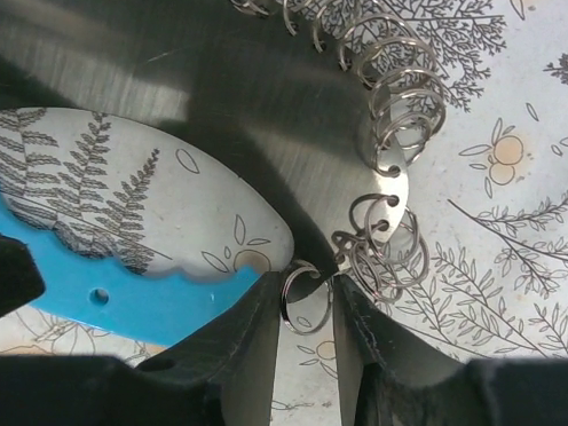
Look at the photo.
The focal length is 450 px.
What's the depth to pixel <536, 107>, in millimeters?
141 millimeters
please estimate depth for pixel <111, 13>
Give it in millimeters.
140 millimeters
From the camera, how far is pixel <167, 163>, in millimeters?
149 millimeters
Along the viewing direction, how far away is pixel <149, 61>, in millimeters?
142 millimeters
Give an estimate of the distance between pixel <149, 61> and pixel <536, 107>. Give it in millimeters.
124 millimeters
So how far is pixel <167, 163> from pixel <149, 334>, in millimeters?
60 millimeters
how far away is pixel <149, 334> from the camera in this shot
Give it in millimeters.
158 millimeters
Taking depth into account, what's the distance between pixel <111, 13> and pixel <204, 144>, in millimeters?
47 millimeters
